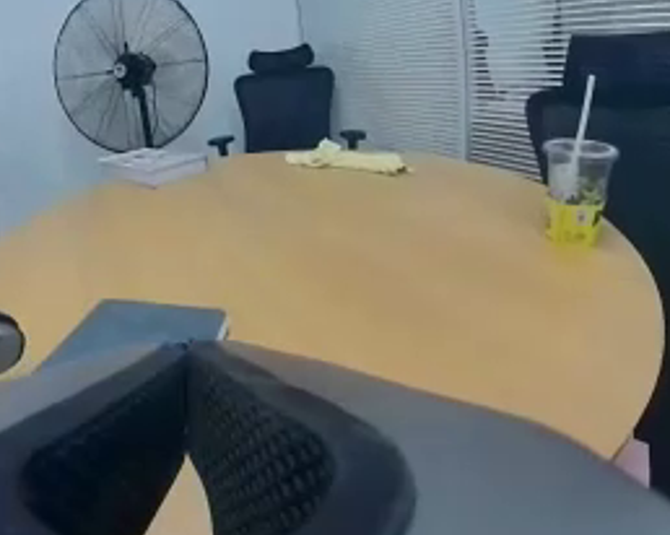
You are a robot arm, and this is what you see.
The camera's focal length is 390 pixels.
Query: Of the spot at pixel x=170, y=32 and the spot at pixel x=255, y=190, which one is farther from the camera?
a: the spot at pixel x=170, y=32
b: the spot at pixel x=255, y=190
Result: a
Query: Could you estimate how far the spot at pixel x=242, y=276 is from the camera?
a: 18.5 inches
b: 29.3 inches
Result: a
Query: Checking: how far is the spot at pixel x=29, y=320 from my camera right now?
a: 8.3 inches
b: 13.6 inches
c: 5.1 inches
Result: b
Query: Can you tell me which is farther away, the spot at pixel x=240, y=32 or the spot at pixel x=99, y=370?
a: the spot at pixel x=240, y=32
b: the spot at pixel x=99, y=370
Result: a
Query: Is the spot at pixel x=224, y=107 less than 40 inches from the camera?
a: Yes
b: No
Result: b
